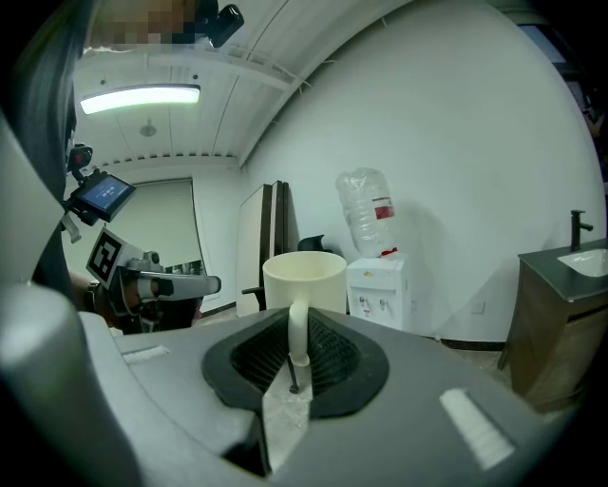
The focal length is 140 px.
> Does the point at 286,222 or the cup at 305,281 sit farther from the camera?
the point at 286,222
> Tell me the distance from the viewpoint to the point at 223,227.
2291 millimeters
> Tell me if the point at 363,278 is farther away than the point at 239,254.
nope
